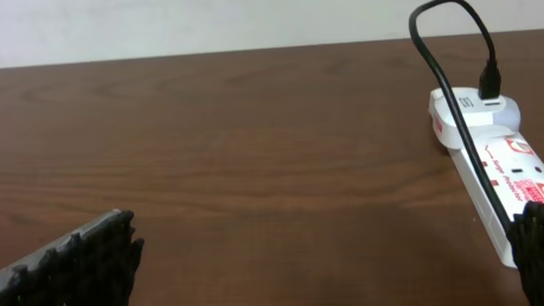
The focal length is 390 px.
I need to know whether the plug at x=490, y=81 is less than 6 inches from the hand's fingertips.
Answer:
no
